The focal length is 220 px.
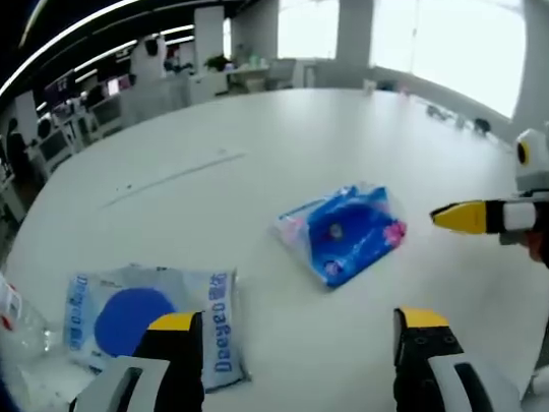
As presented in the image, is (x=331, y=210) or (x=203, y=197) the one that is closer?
(x=331, y=210)

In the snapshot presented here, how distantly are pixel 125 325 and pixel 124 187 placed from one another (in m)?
0.291

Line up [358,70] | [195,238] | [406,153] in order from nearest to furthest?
[195,238] → [406,153] → [358,70]

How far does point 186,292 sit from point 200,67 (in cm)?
560.5

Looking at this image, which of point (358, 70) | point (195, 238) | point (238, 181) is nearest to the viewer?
point (195, 238)

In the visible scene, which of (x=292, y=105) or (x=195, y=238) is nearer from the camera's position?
(x=195, y=238)

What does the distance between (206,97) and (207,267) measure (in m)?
3.003

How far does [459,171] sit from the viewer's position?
1.180ft

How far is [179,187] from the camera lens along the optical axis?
12.82 inches

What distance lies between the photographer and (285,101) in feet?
2.429

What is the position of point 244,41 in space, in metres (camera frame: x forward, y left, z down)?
(4.314, 0.861, -4.218)

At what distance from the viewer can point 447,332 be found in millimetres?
59

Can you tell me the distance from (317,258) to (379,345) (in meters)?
0.100

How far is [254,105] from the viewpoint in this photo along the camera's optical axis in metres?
0.707

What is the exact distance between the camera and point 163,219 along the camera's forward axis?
10.64 inches

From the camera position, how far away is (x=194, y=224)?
260 millimetres

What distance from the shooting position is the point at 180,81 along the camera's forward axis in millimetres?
989

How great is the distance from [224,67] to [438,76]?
2770 mm

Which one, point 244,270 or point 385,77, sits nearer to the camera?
point 244,270

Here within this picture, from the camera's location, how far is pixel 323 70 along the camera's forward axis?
2.699 m

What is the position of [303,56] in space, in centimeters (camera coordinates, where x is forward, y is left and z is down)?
(299.6, -42.5, -253.6)

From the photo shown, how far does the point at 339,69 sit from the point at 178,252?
315.4 centimetres

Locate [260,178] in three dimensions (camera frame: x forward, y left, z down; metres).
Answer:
(0.331, 0.021, -0.042)
